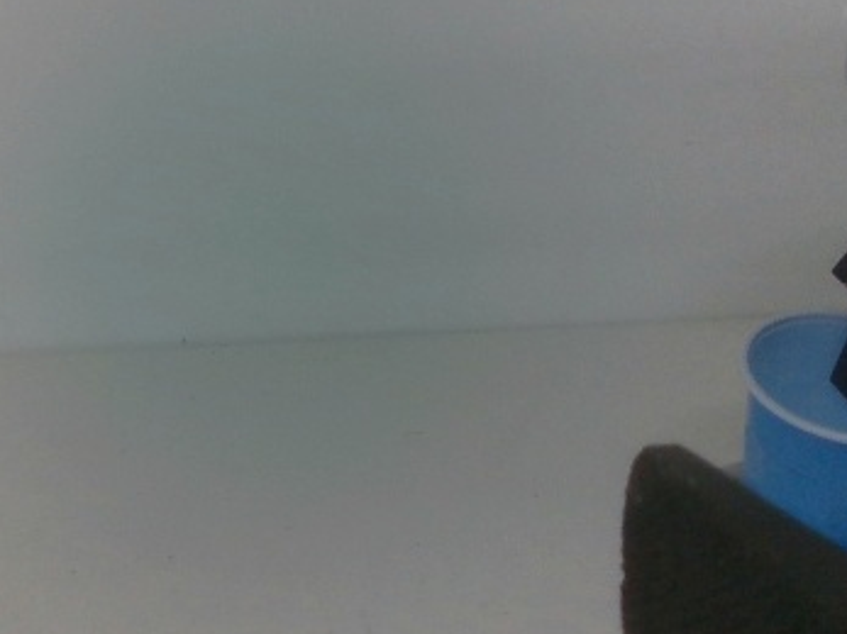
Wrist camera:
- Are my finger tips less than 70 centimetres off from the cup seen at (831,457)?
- Yes.
